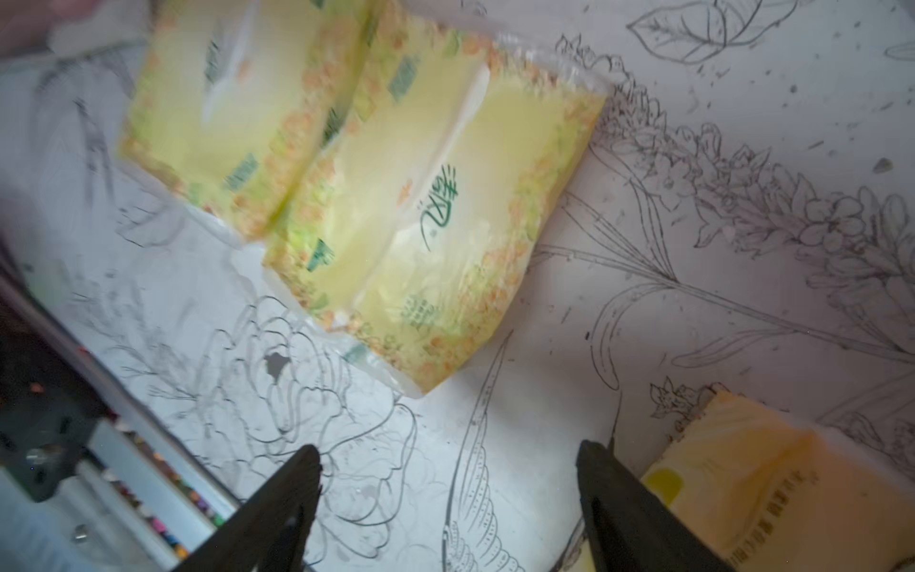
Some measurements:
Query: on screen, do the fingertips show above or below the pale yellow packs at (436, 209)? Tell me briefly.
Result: In the image, the fingertips are below the pale yellow packs at (436, 209).
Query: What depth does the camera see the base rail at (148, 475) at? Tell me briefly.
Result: The base rail at (148, 475) sits about 0.194 meters away.
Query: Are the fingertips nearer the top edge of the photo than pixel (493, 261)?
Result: No.
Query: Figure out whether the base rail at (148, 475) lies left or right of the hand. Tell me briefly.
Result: Confirmed: left.
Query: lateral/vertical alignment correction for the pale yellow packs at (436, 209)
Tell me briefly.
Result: Shift 0.006 meters to the left and 0.054 meters up.
